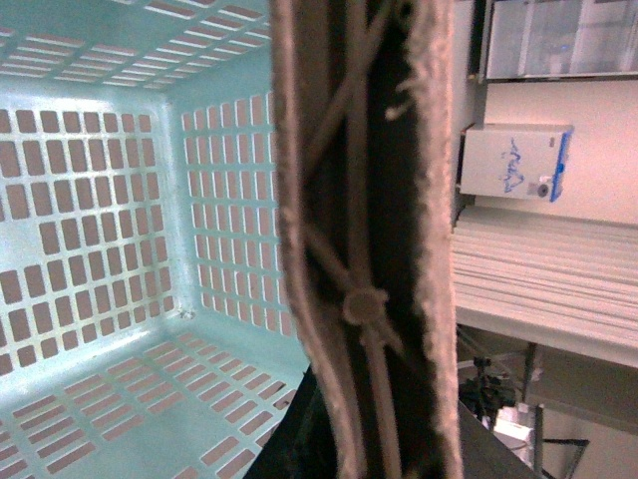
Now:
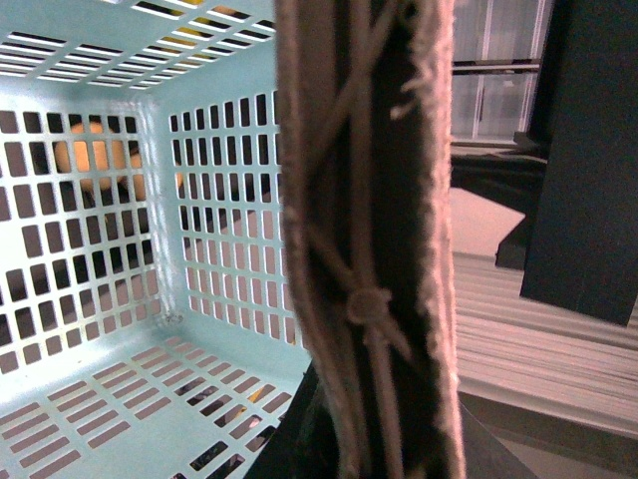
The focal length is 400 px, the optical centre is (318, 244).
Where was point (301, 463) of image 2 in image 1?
on the gripper
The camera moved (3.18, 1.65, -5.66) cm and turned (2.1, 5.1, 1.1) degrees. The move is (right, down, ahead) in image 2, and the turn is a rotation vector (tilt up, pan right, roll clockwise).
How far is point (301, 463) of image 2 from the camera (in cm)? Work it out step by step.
In image 1: it moves with the camera, so can't triangulate
Estimated depth ≈ 5.4 cm
